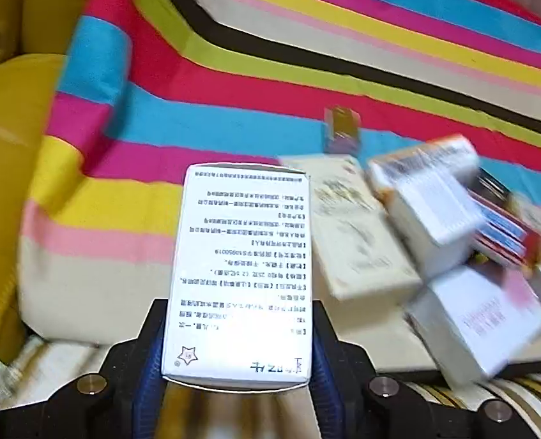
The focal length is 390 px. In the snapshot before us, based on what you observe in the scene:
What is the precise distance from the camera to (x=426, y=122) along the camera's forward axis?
41.1 centimetres

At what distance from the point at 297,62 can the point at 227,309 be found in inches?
15.37

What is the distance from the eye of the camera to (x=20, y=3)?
289 millimetres

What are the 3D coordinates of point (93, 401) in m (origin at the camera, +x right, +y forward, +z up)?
(-0.035, 0.068, -0.037)

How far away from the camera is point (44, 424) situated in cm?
5.9

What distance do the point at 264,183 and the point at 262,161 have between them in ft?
0.637

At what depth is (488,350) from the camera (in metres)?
0.194

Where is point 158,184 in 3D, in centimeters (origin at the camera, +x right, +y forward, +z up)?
(-7.8, 26.7, 2.5)

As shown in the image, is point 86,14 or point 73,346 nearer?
point 73,346

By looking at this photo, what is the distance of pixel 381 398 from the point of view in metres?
0.074

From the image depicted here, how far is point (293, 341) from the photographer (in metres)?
0.096

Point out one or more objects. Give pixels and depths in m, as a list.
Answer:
- printed carton (242,269): 0.103 m

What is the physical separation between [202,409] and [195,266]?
0.285 feet

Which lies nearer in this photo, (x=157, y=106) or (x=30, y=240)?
(x=30, y=240)

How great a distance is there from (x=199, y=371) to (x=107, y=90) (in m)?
0.230

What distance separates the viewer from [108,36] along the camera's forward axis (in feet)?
0.827

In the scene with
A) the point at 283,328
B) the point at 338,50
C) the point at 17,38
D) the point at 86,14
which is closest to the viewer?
the point at 283,328

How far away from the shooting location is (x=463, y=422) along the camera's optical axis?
0.225 ft
